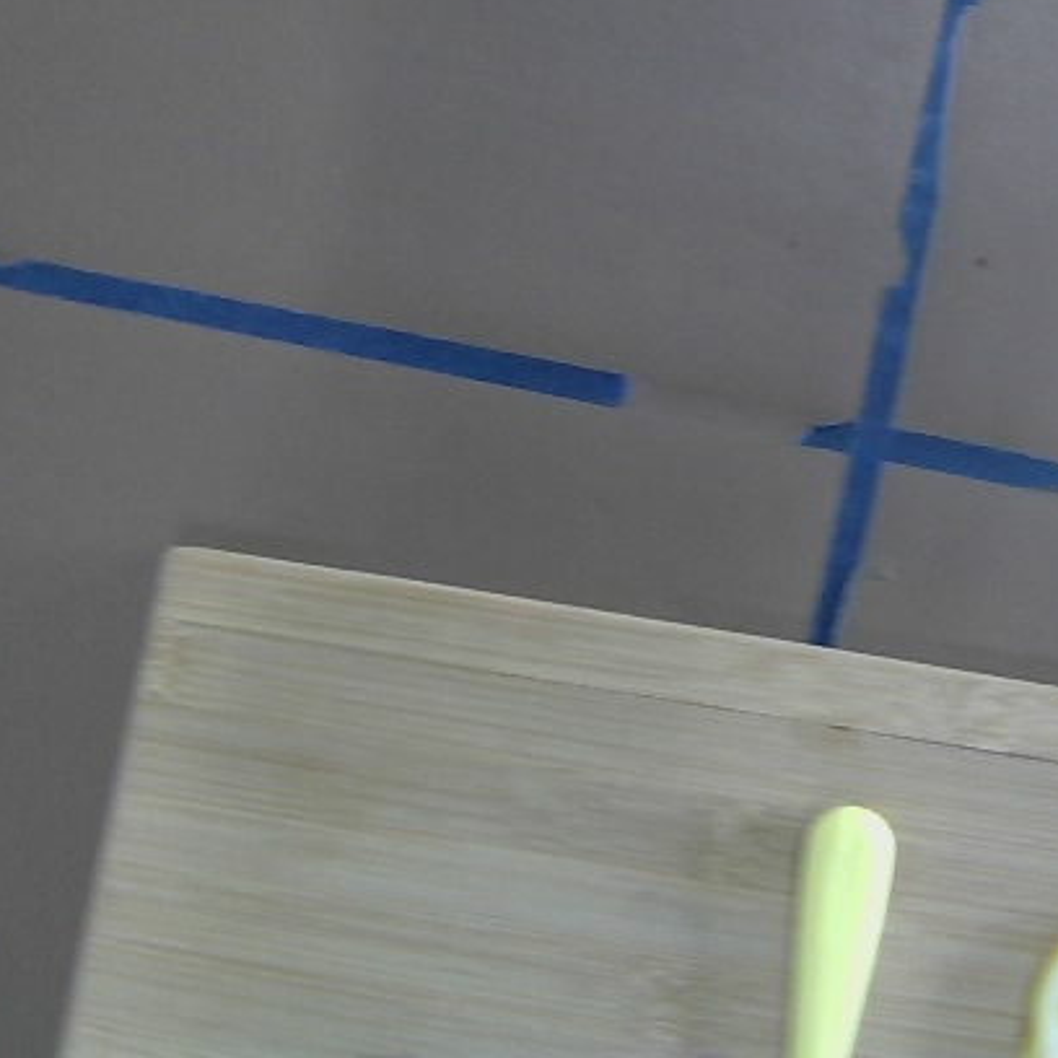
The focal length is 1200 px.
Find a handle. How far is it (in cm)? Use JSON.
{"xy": [846, 877], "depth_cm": 31.4}
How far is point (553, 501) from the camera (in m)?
0.35
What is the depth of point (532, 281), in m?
0.35
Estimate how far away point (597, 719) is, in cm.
32.5
